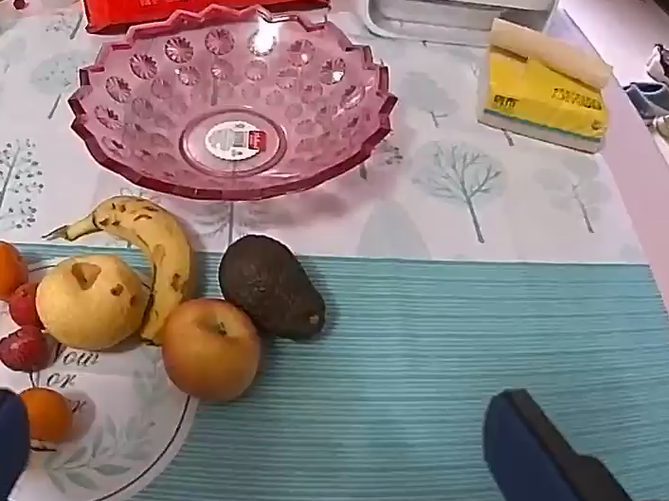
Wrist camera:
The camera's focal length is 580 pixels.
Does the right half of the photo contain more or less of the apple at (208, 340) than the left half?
less

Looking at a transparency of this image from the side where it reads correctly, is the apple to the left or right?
left

